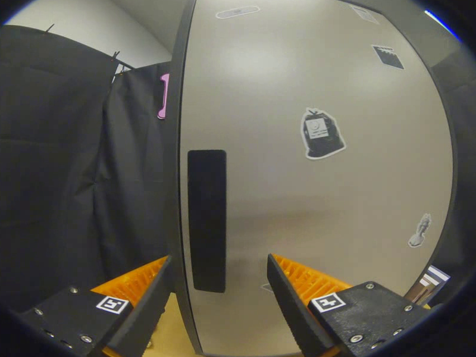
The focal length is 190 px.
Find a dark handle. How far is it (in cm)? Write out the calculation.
Pixel: (205, 172)
Endpoints: (188, 221), (225, 221)
Span in the image = 225 - 188 = 37 px
True span ≈ 3.1 cm
Depth = focal length * true span / span in the image = 190 * 3.1 / 37 = 15.9 cm
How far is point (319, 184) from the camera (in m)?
0.152
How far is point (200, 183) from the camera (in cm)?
15.9
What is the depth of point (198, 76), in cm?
16.5
